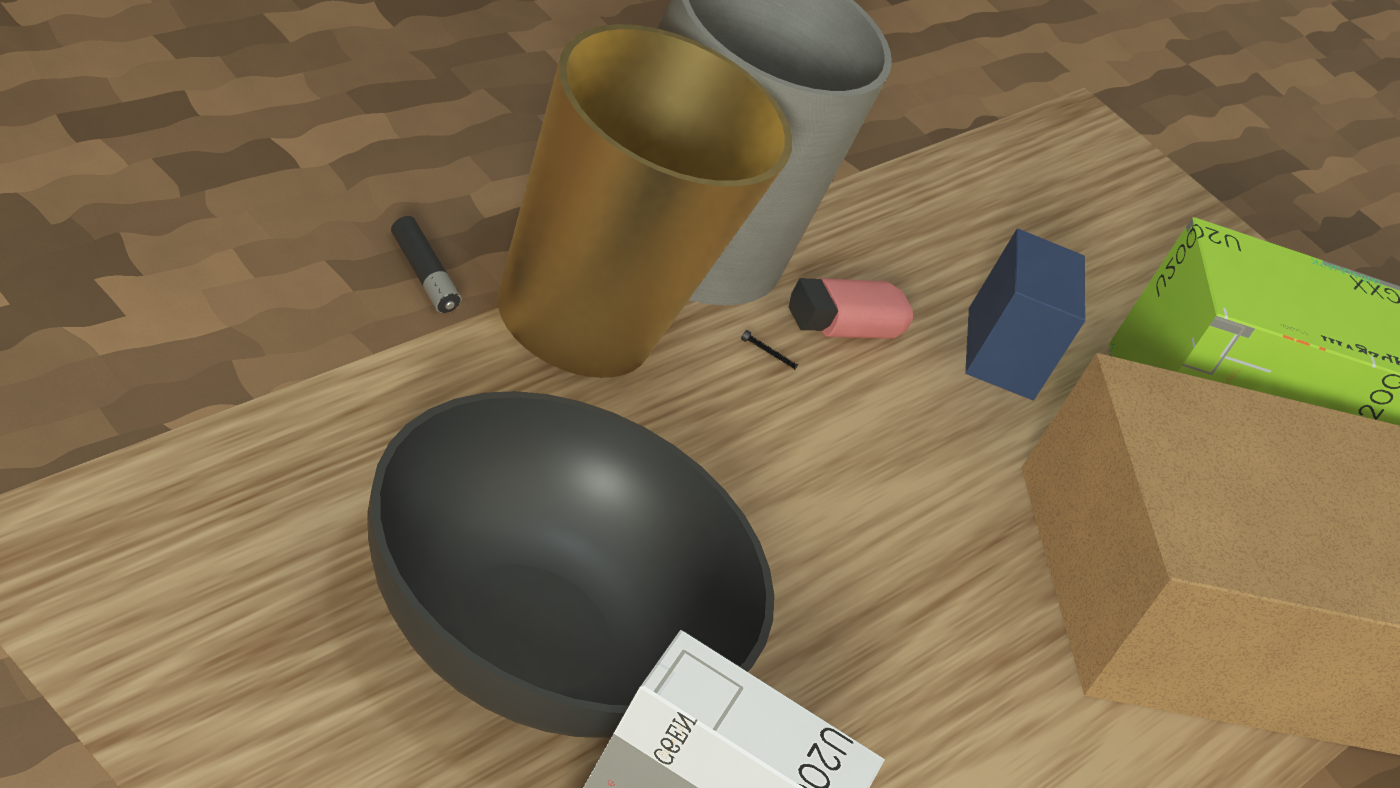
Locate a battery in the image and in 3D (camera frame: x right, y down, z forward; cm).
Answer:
(426, 264), at (-10.4, -4.9, 93.9)

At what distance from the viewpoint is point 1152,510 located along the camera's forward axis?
2.959 feet

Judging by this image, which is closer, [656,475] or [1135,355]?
[656,475]

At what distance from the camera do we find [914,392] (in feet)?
3.327

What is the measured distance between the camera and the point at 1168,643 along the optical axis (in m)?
0.901

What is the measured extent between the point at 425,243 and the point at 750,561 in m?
0.199

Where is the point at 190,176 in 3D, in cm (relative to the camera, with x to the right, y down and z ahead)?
(-19.3, -8.2, 93.9)

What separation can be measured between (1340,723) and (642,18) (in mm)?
449

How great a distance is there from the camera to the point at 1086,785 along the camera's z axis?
884mm

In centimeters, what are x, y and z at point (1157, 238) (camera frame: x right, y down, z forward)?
(21.7, -7.4, 117.6)

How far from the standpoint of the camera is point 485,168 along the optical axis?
39.91 inches

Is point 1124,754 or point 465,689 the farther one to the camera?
point 1124,754

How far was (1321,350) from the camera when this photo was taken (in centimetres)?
101.0

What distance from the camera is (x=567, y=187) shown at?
0.887 m

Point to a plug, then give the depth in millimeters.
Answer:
[850,308], 1010 millimeters

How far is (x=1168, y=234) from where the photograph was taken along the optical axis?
1.182 meters

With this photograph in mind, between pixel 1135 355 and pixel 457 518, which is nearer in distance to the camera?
pixel 457 518

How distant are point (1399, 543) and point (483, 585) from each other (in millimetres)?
358

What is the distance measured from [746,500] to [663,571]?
0.253ft
